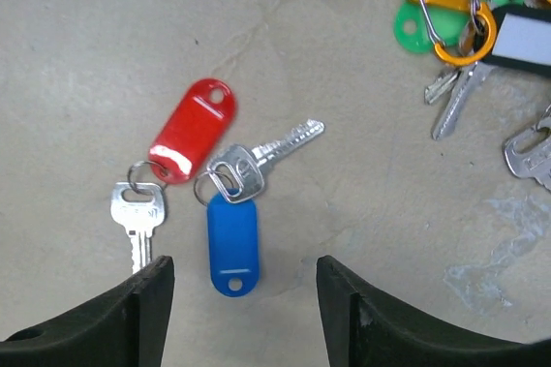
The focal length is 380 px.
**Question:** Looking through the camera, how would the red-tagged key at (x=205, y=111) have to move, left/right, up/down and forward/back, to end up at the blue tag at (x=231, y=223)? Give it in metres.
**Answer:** right by 0.011m, then down by 0.047m, then forward by 0.009m

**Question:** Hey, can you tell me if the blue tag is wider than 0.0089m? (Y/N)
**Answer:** Y

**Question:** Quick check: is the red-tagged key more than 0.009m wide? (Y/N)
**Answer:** Y

